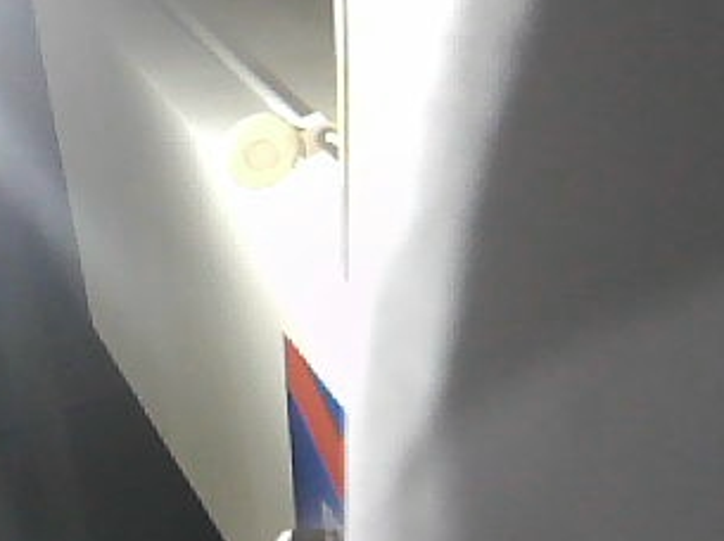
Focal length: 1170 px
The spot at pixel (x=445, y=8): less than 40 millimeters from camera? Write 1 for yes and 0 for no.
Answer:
0
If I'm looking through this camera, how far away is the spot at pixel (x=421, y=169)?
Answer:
81 millimeters
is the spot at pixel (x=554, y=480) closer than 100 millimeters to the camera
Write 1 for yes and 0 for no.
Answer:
1
